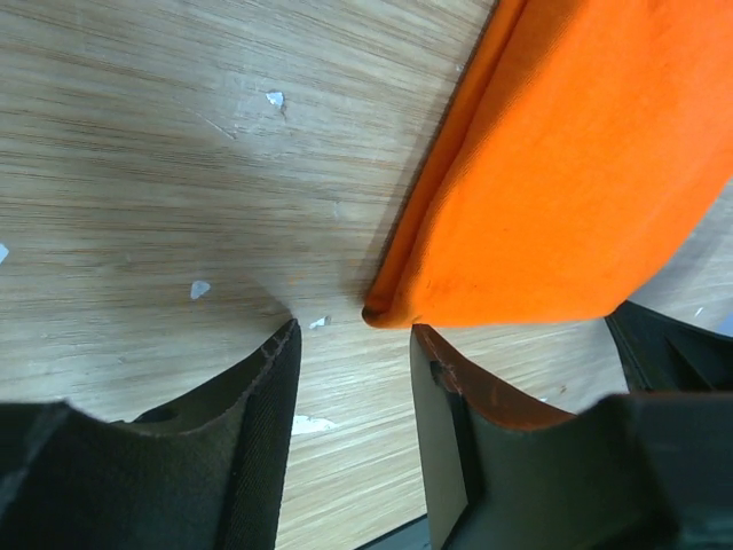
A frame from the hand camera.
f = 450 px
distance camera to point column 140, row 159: 9.7 centimeters
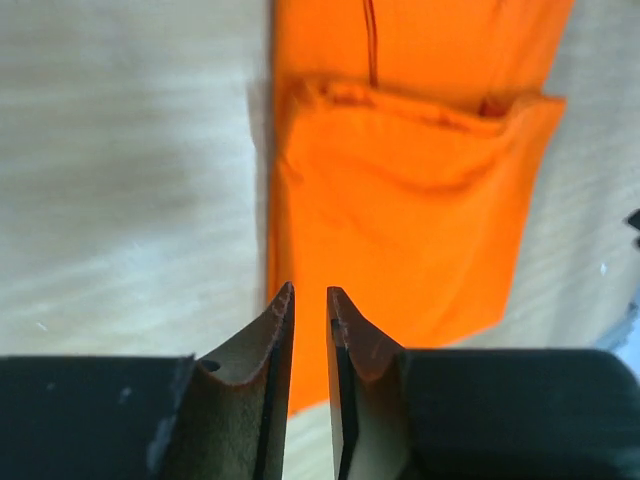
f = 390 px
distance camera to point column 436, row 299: 29.7 centimeters
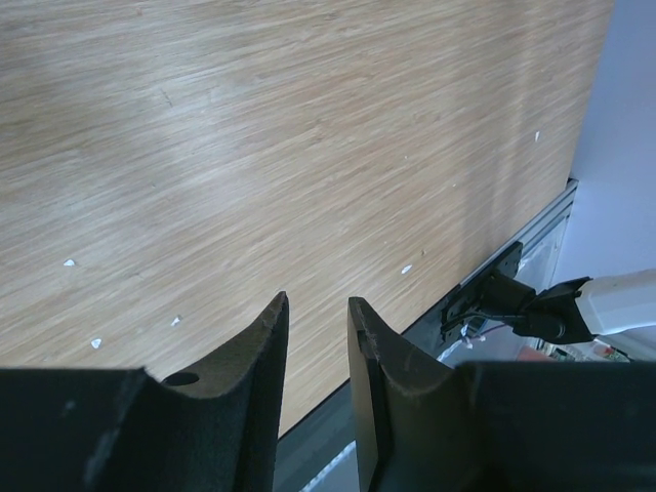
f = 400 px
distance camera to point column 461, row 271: 53.5 centimeters
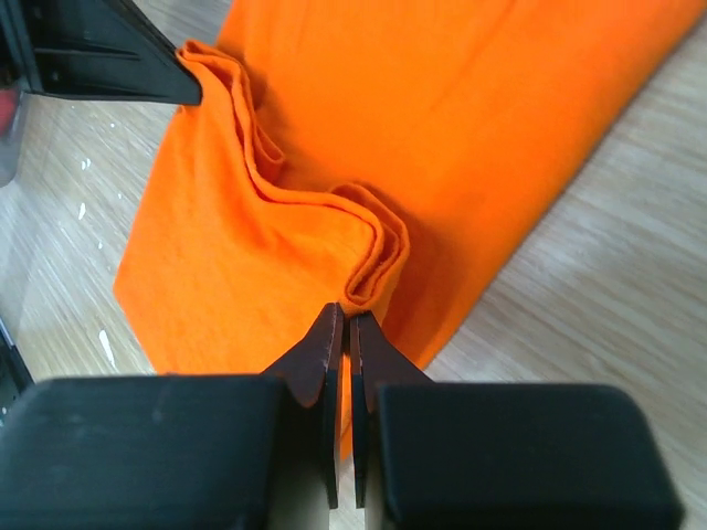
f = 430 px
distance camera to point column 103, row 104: 36.5 centimeters
